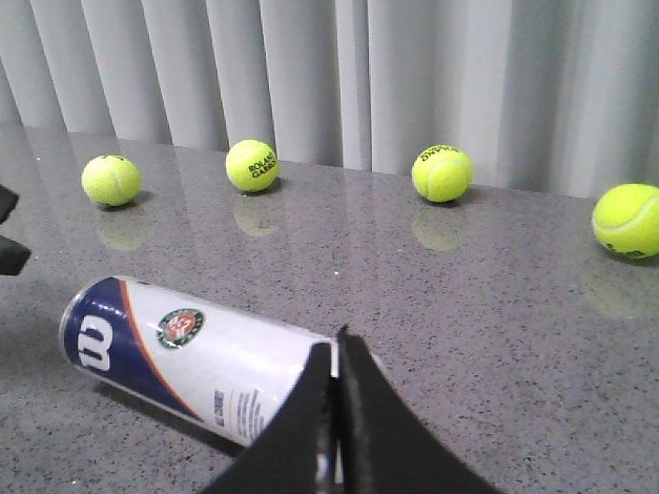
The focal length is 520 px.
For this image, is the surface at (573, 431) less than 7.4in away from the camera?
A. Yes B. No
B
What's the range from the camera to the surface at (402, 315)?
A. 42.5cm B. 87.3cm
A
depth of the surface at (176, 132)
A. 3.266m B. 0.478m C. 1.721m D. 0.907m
D
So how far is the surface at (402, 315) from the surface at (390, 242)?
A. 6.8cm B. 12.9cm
B
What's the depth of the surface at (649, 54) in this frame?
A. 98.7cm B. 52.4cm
B
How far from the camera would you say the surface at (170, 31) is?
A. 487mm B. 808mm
B
